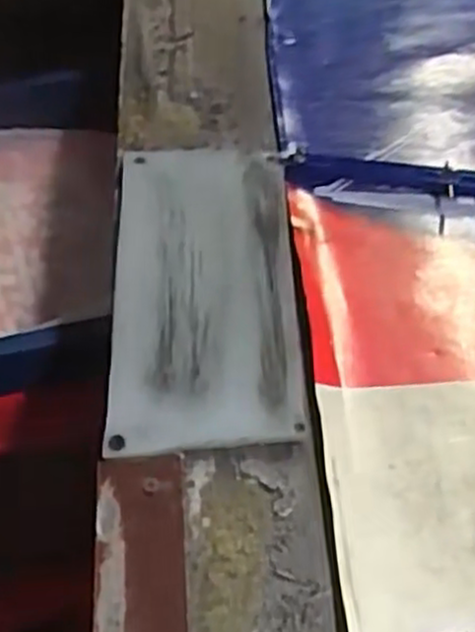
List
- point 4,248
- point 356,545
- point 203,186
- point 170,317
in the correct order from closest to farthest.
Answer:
point 356,545 < point 170,317 < point 203,186 < point 4,248

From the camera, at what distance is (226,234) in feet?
1.421

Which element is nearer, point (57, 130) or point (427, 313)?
point (427, 313)

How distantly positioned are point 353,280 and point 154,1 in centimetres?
28.9

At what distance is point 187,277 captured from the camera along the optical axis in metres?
0.416

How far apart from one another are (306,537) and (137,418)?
0.095 metres

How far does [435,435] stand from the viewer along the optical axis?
35.9cm

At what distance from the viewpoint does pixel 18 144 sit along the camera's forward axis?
2.397ft

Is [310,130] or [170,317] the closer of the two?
[170,317]

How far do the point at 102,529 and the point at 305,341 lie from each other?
0.441 ft

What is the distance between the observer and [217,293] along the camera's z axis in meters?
0.405

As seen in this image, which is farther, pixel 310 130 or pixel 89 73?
pixel 89 73

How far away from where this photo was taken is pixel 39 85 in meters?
0.707

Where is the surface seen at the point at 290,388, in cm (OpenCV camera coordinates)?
(2.5, 3.5, 37.2)

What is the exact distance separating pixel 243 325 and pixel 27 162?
16.40 inches

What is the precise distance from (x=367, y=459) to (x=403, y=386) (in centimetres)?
4.6

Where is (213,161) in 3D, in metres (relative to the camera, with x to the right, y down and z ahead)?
(-0.014, -0.092, 0.475)

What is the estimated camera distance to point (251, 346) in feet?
1.272

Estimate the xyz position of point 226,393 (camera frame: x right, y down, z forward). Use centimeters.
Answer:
(-0.5, 3.7, 37.1)

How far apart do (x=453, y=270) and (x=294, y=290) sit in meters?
0.093

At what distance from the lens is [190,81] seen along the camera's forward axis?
524 millimetres

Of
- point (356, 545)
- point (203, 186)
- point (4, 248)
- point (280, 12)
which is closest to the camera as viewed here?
point (356, 545)

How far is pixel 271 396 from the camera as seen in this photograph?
37.0cm
